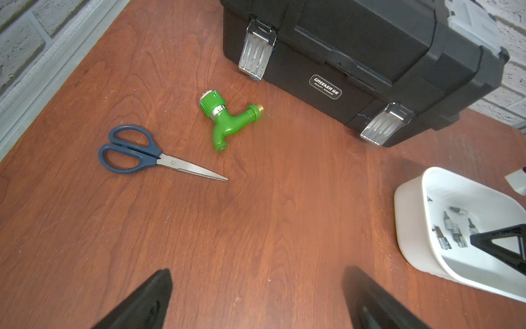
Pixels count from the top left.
**What vertical offset, in the gripper frame, lies between the green plastic tap and the gripper's approach axis (millimetres)?**
Roughly 17 mm up.

**Still short of the green plastic tap after the jaws advance 110 mm straight ahead?**
Yes

**tool tip to the scissors, distance please
Use millimetres.**
My estimate: 231 mm.

**Is the green plastic tap left or right of the robot hand?**
I'd say left.

